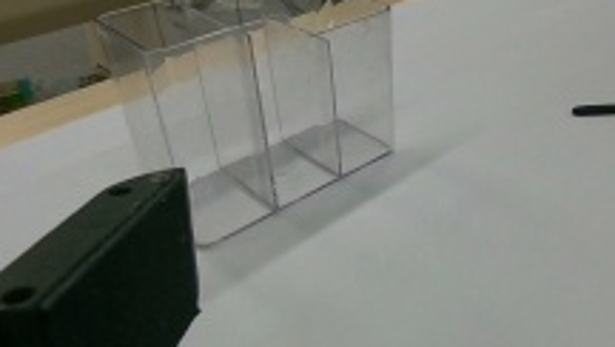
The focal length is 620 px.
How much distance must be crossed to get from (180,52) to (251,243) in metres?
0.10

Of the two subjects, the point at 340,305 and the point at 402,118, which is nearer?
the point at 340,305

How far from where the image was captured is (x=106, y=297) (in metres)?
0.08

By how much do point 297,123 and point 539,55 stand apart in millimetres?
244

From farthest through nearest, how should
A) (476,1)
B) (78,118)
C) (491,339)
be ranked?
1. (476,1)
2. (78,118)
3. (491,339)

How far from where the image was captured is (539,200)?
0.992ft

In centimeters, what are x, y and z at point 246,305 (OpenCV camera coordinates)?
(-2.4, 5.5, 26.7)

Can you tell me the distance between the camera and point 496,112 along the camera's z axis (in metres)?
0.38

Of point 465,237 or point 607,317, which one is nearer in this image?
point 607,317

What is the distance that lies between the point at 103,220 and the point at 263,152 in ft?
0.70

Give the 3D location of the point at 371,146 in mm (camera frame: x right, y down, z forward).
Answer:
(36, -15, 341)

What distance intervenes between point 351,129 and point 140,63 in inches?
4.54

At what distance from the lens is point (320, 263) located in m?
0.28

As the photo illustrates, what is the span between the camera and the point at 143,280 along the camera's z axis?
84 millimetres

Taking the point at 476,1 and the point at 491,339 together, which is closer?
the point at 491,339

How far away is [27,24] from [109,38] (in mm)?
1457

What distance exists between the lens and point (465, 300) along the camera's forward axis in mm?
253

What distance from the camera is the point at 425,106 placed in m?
0.40

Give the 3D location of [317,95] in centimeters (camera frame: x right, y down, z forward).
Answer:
(0.6, -3.8, 30.1)

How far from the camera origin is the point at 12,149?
0.41 metres

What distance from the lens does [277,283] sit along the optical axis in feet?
0.91

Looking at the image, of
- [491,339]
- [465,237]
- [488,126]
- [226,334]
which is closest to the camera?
[491,339]

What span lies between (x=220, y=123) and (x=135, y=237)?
0.20 m
